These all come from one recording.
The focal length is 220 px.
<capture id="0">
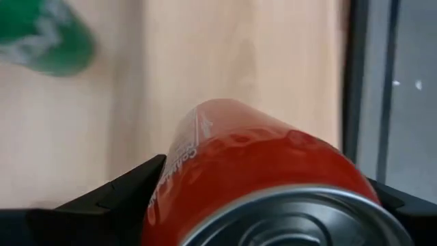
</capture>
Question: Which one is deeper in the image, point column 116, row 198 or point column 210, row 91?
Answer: point column 210, row 91

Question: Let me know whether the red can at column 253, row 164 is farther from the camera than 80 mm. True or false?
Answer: False.

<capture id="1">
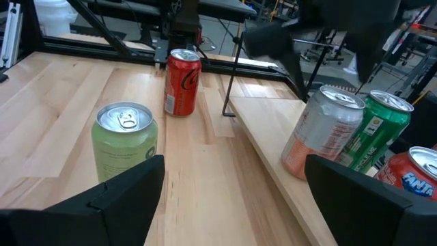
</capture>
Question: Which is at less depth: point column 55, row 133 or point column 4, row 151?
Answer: point column 4, row 151

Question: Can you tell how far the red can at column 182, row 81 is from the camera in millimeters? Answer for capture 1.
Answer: 406

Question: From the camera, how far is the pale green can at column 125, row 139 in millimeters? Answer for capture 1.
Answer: 213

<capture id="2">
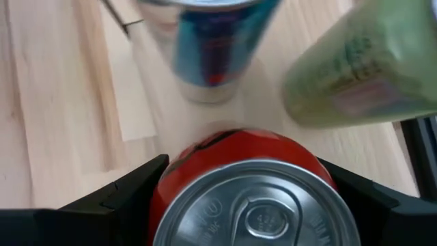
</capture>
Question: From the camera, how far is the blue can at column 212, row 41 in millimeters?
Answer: 68

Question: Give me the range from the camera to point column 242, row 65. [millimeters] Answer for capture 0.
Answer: 216

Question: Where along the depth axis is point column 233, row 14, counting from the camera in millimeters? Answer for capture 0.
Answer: 213

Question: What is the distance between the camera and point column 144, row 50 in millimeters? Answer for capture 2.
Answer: 180

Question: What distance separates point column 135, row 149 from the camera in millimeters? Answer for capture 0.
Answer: 240

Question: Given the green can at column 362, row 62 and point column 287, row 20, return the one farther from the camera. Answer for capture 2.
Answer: point column 287, row 20

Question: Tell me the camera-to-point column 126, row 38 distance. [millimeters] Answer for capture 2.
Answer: 226

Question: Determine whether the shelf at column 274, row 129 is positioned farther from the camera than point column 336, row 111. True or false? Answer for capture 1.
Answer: True.

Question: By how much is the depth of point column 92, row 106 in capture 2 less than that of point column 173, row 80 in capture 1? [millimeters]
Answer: 189

